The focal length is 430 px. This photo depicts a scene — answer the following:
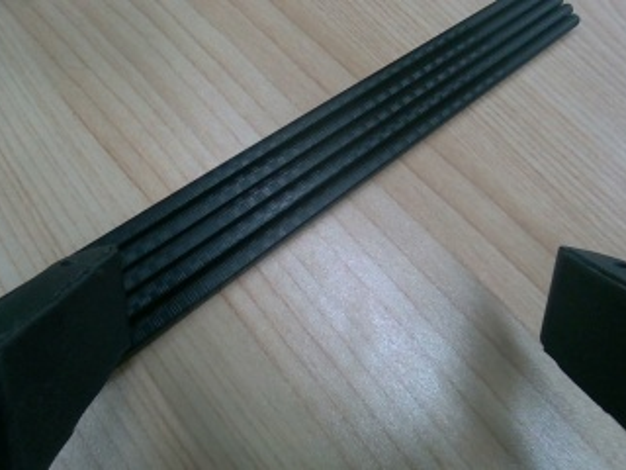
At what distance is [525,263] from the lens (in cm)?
11.4

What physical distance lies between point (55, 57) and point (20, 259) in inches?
2.71

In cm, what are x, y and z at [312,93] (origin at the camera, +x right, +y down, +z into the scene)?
(0.0, -4.4, 13.2)

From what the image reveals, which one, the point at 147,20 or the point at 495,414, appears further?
the point at 147,20

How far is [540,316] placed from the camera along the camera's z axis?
109 millimetres

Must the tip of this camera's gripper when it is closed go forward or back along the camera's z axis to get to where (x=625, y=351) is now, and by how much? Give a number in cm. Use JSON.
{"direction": "back", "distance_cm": 4.0}

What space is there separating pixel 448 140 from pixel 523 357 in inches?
2.49

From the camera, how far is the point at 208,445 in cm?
9.3

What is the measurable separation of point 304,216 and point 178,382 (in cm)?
5.1

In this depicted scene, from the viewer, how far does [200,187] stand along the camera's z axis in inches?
4.46

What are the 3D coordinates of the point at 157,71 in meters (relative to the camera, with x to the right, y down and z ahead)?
(-0.049, -0.052, 0.132)

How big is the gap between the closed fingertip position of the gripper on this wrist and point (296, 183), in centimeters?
2.3

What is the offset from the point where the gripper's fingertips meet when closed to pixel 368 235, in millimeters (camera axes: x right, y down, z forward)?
(11, -6, 2)

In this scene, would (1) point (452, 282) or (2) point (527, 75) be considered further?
(2) point (527, 75)

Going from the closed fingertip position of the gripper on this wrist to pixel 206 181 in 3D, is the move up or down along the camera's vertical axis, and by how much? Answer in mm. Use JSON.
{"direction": "up", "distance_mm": 21}

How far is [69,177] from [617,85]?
17.1 cm

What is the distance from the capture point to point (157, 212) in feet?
0.360

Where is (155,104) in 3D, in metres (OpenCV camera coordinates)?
(-0.048, -0.040, 0.128)

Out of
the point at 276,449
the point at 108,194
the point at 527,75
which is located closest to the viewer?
the point at 276,449

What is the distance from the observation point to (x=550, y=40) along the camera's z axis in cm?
14.4

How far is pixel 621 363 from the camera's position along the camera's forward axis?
73 millimetres

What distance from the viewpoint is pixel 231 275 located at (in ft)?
0.345

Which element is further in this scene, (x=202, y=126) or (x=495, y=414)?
(x=202, y=126)

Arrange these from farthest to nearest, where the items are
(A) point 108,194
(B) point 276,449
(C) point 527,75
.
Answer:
1. (C) point 527,75
2. (A) point 108,194
3. (B) point 276,449

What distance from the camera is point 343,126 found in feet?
0.407

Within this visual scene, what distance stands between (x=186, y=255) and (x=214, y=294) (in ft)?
0.040

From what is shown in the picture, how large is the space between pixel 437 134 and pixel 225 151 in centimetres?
6.3
